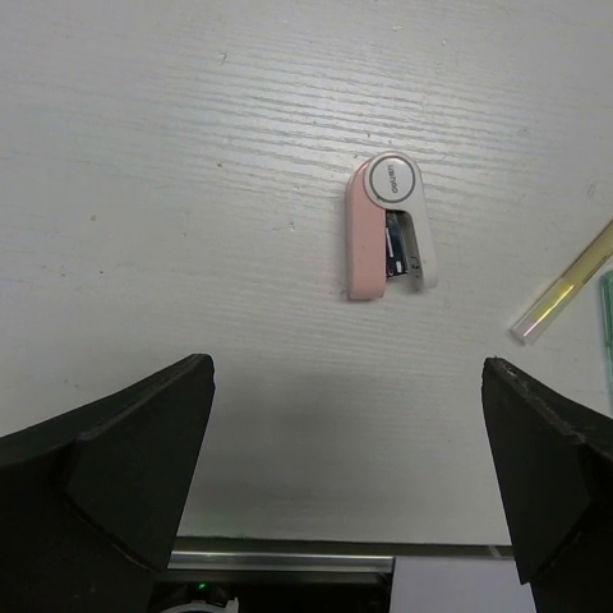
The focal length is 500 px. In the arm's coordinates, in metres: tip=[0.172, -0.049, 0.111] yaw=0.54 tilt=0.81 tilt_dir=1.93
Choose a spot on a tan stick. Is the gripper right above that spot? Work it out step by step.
Tan stick: pixel (593, 256)
Going straight down, the gripper lands at: (316, 325)
Offset right in the picture ≈ 0.144 m
Offset up in the picture ≈ 0.035 m
Picture right, in the arm's axes = (cos(yaw), sin(yaw)) = (cos(0.54), sin(0.54)) = (0.858, 0.514)
Picture up, in the arm's axes = (-sin(yaw), cos(yaw)) = (-0.514, 0.858)
Move = offset right × picture right + offset up × picture up = 0.144 × (0.858, 0.514) + 0.035 × (-0.514, 0.858) = (0.106, 0.104) m
Goal = tip + move = (0.172, -0.049) + (0.106, 0.104) = (0.278, 0.055) m
Distance to move = √(0.106² + 0.104²) = 0.148 m
Lined up (within 0.02 m)? 0.148 ≥ 0.02, so no
